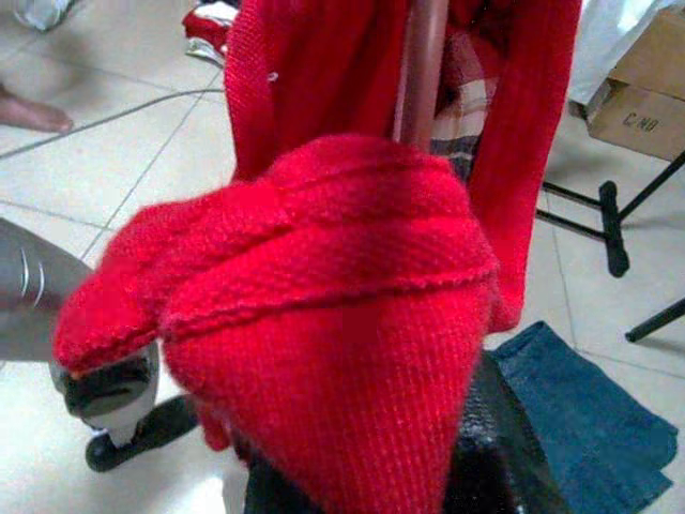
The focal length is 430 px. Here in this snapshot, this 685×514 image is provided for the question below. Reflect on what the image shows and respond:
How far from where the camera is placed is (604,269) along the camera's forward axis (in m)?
1.039

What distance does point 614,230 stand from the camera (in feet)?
3.498

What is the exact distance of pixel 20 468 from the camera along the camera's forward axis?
68.2cm

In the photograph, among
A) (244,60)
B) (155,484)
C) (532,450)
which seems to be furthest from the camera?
(155,484)

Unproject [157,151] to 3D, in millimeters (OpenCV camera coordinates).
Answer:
(-450, -250, 1039)

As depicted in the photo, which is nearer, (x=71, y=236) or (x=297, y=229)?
(x=297, y=229)

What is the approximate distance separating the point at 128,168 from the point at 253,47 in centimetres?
101.6

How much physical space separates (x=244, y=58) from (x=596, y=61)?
1.044m

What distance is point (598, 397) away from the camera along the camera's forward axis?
0.870 metres

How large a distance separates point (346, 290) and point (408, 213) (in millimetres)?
14

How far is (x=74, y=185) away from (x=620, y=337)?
1267 millimetres

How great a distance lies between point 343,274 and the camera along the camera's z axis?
55mm

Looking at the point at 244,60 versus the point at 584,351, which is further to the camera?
the point at 584,351

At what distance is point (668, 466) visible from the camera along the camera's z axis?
2.725ft

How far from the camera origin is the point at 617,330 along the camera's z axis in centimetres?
96.2

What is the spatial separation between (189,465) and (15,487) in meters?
0.259

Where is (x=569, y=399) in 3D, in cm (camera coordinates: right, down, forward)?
(45.8, 29.4, 86.1)

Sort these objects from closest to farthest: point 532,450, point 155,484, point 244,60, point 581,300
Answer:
point 532,450 → point 244,60 → point 155,484 → point 581,300

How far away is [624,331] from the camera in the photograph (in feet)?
3.160

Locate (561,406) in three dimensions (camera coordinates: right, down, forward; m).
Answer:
(0.436, 0.303, 0.852)

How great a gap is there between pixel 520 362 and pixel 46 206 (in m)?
1.062

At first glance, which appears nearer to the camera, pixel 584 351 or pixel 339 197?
pixel 339 197

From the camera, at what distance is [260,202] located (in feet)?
0.191
